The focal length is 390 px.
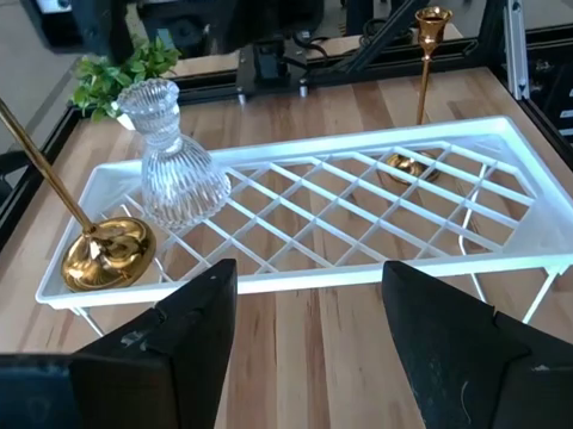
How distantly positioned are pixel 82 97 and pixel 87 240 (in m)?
0.430

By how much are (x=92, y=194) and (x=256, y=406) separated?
0.763 feet

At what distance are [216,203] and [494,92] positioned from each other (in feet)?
1.712

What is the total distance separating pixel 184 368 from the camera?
0.063 m

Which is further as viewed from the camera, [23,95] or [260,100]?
[23,95]

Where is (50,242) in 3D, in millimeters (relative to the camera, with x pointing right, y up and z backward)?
(-322, -38, -514)

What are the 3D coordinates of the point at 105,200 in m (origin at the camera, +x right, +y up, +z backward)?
(-0.154, 0.012, -0.324)

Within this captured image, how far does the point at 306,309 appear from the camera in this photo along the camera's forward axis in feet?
1.304

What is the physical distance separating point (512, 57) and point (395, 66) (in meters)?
0.179

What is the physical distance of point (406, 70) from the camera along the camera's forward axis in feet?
2.240

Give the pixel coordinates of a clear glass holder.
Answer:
[172,168]

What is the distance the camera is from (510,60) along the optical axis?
1.965 ft

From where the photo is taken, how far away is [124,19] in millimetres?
233

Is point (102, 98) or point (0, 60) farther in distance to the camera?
point (0, 60)

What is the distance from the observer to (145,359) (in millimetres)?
57

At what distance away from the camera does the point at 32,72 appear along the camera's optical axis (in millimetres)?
3194

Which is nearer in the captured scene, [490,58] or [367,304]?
[367,304]

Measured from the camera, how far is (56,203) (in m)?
0.571
